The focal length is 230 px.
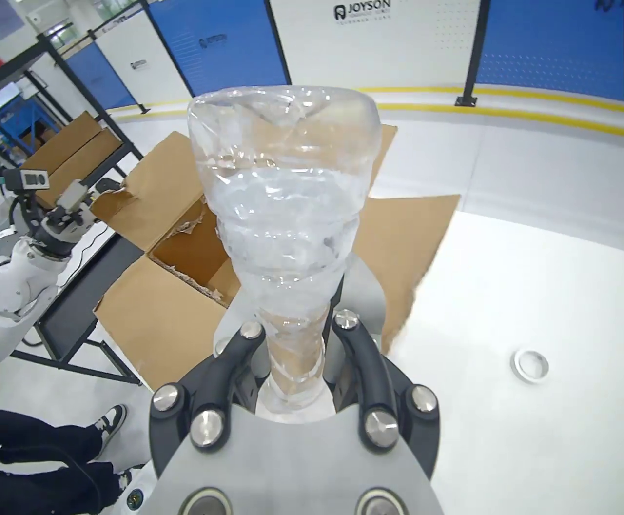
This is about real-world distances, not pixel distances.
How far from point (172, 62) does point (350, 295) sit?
3330mm

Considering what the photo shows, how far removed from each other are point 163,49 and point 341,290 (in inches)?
131.21

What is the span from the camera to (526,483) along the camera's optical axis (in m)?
0.251

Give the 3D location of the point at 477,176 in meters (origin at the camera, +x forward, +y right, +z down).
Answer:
(1.268, 0.941, -0.455)

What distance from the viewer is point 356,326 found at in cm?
8.7

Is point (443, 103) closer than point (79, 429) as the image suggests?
No

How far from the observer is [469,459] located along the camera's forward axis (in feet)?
0.920

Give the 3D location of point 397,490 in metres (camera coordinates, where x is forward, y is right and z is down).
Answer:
(0.047, 0.019, 0.048)

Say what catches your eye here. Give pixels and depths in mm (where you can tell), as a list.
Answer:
- bottle (282, 220): 74 mm
- small white ring (530, 365)

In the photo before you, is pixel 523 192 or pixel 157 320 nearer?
pixel 157 320

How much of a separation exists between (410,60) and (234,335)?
7.533 feet

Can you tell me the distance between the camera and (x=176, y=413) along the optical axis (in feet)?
0.208

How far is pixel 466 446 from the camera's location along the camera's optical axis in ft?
0.945

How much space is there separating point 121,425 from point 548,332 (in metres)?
1.434

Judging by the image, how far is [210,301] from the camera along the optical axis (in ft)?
1.021

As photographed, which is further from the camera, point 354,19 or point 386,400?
point 354,19

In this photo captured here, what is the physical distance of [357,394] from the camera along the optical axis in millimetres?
70

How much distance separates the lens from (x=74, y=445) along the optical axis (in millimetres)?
746
